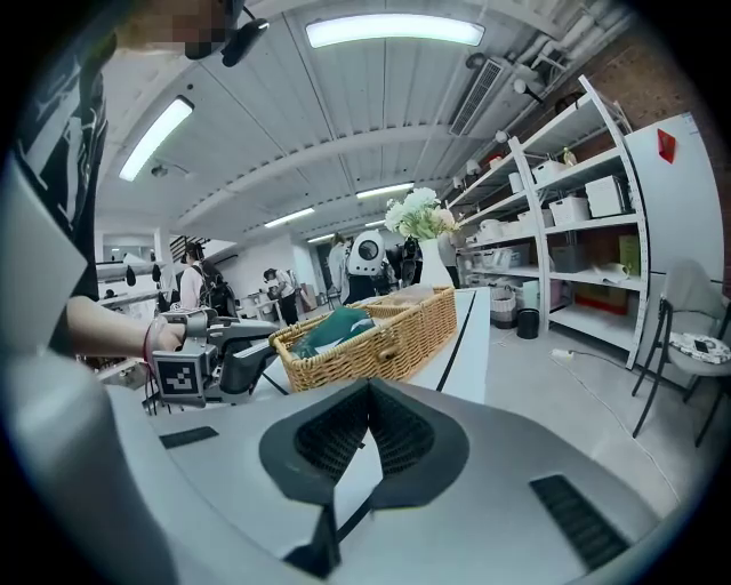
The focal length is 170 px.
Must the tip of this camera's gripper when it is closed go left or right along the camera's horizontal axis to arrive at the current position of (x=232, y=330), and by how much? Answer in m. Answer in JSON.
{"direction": "left", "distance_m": 0.193}

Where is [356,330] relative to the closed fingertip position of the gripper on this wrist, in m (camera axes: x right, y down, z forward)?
(-0.009, -0.003, 0.122)

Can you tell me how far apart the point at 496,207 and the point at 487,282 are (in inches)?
42.42

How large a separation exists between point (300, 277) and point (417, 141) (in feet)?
14.223

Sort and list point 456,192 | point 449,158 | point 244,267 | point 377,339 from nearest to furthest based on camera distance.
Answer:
point 377,339
point 449,158
point 456,192
point 244,267

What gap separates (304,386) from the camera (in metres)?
0.147

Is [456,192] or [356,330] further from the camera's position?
[456,192]

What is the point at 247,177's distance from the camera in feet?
7.066

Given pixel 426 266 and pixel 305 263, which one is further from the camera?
pixel 305 263

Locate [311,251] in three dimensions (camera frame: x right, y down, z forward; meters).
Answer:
(-1.783, -1.302, 5.101)

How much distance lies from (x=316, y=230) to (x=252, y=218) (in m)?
1.912

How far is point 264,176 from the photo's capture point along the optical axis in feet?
7.123

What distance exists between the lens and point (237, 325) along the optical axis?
0.218 meters

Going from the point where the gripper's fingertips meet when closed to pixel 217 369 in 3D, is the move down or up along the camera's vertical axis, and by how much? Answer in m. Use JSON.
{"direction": "down", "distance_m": 0.043}

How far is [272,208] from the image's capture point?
3.613 m

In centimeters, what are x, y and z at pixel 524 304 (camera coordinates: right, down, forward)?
(173.0, 11.7, 152.2)

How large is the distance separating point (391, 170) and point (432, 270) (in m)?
3.804

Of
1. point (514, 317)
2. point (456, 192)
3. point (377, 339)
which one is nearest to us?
point (377, 339)

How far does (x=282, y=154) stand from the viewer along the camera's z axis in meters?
2.038

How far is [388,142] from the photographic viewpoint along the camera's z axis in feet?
6.813

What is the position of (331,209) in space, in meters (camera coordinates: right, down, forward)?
(-1.048, -2.391, 4.535)

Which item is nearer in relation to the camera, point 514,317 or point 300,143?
point 514,317

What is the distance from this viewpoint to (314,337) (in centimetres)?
22.6

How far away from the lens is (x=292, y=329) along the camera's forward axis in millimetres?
250

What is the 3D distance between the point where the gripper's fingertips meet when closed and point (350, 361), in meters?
0.065

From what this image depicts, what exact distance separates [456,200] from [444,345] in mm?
3333

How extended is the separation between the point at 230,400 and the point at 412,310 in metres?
0.275
